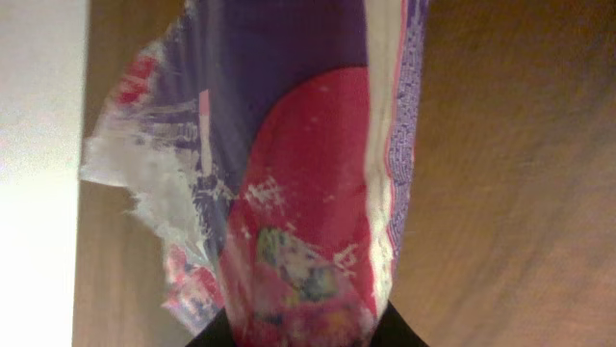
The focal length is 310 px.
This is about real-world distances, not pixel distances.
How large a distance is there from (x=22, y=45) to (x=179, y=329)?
30.1 centimetres

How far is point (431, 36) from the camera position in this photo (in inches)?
6.43

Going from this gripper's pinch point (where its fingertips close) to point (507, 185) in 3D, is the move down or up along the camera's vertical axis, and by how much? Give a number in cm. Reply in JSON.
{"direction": "up", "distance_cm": 2.8}

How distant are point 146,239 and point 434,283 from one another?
0.27 m

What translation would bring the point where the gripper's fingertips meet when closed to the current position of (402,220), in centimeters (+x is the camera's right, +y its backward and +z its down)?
(5.8, -9.0, -0.7)

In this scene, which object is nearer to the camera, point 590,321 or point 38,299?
point 590,321

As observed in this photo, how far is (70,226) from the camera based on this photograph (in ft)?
1.24

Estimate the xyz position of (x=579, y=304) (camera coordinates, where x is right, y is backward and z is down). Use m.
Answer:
(0.131, -0.148, 0.063)

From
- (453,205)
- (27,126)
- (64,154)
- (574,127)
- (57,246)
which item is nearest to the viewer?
(574,127)

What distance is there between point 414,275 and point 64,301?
1.496 feet

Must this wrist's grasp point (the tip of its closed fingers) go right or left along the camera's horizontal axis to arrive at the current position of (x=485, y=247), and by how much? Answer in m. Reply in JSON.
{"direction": "right", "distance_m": 0.096}

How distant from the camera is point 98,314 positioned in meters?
0.39

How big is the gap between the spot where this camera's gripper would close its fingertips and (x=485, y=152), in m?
0.12

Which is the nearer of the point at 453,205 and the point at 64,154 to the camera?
the point at 453,205

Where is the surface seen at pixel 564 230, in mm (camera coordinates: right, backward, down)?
(123, -147, 28)

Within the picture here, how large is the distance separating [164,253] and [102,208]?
10.7 centimetres

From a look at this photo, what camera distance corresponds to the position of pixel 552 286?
0.500 feet

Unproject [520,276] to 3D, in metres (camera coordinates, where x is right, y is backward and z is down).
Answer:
(0.110, -0.158, 0.053)

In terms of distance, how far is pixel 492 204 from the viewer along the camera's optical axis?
0.526 feet

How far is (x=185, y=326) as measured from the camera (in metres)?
0.30

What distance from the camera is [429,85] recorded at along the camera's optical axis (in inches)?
6.58

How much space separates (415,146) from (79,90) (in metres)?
0.35

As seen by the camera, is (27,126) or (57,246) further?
(57,246)

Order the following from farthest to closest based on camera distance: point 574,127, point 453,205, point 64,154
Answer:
1. point 64,154
2. point 453,205
3. point 574,127

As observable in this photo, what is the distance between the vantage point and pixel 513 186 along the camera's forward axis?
0.508ft

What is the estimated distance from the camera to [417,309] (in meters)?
0.19

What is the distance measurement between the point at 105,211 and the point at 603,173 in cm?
41.3
